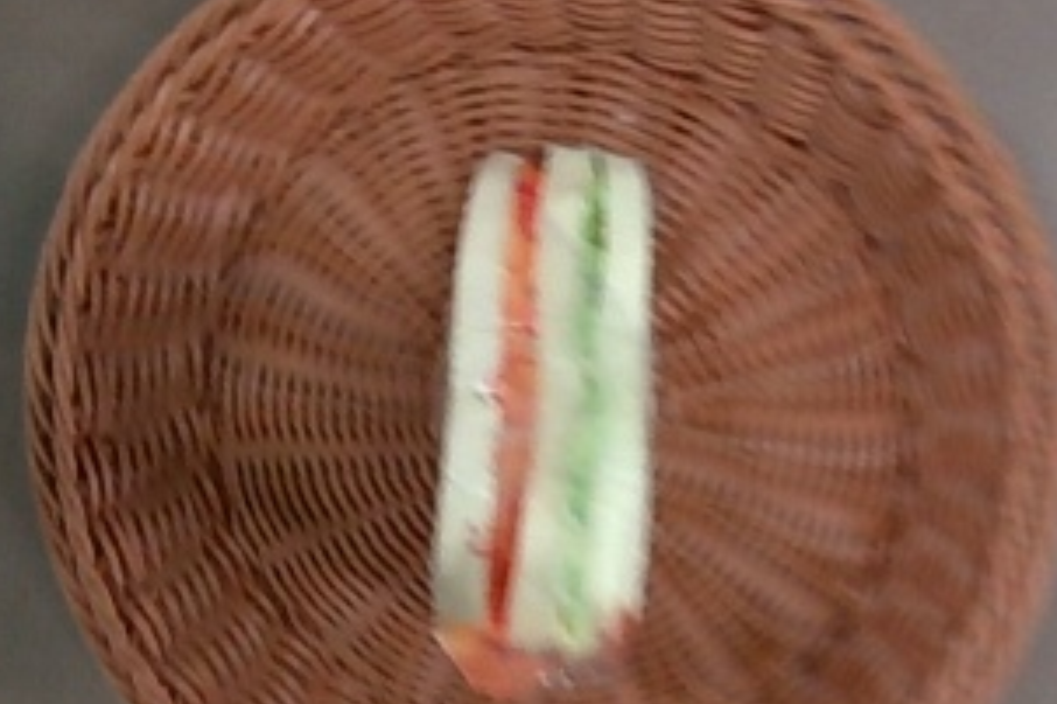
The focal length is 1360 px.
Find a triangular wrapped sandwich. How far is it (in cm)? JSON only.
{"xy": [547, 467], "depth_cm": 33.0}
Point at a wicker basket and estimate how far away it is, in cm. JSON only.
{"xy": [904, 534], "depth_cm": 41.1}
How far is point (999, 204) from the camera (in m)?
0.351
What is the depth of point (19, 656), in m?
0.465
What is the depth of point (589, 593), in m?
0.320
